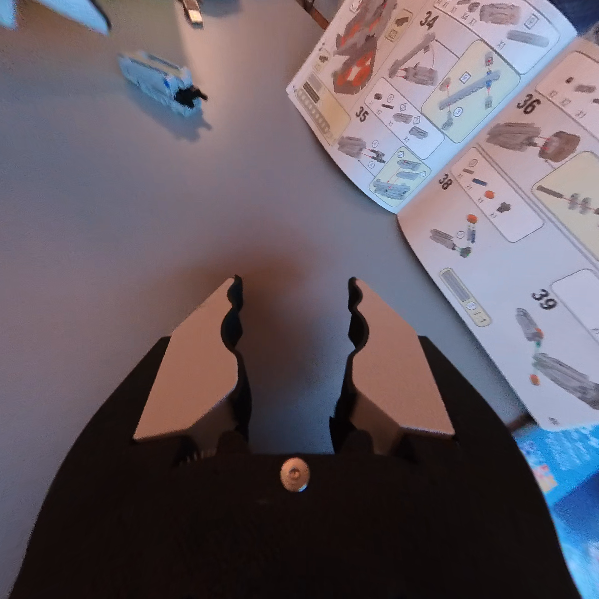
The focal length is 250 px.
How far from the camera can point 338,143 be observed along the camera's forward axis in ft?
0.696

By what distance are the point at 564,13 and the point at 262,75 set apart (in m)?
0.236

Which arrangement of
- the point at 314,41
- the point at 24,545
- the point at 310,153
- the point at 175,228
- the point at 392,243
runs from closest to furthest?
the point at 24,545 → the point at 175,228 → the point at 392,243 → the point at 310,153 → the point at 314,41

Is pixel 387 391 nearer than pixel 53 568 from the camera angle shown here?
No

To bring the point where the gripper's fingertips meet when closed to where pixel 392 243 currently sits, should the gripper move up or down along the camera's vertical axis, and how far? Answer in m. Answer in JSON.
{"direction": "up", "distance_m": 0.032}

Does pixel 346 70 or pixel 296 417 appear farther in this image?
pixel 346 70

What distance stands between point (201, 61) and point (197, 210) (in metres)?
0.188

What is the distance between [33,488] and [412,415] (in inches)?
6.30

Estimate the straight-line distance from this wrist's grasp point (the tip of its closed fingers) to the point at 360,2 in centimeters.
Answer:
24.3

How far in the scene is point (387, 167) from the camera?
0.192m

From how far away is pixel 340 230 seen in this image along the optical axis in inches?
7.87

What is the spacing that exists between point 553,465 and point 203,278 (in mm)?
242

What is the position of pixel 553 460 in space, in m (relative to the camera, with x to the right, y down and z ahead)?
(0.153, 0.097, 0.151)

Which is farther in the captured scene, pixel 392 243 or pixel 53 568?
pixel 392 243

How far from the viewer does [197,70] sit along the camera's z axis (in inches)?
9.64

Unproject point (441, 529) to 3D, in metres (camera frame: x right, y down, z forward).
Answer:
(0.024, 0.039, 0.043)

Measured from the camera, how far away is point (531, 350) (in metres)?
0.157

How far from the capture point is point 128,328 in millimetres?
142

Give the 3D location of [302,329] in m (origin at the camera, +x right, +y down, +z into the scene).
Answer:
(0.002, 0.019, 0.161)

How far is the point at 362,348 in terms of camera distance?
3.37 inches

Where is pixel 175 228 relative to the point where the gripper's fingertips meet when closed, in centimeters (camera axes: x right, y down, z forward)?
(-8.4, -3.5, 1.9)

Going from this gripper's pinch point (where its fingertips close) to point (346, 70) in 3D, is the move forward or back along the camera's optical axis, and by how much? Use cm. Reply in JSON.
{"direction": "forward", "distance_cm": 5.9}

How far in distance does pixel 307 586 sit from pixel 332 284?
152 millimetres

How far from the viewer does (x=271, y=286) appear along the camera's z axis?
16.9 cm

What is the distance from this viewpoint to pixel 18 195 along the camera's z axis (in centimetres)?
16.0

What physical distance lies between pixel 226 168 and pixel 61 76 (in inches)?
6.20

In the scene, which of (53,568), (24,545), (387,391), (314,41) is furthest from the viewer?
(314,41)
